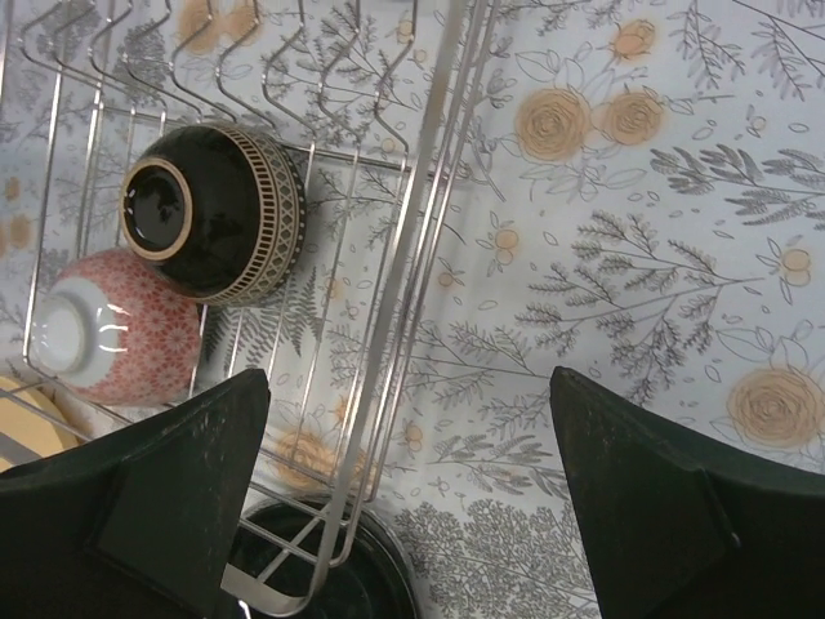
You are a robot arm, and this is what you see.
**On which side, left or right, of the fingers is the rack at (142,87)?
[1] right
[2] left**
[2]

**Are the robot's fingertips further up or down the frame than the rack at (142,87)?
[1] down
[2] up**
[1]

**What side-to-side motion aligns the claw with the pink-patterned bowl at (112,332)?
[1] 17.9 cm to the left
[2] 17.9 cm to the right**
[1]

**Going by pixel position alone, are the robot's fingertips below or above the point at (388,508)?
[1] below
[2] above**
[2]

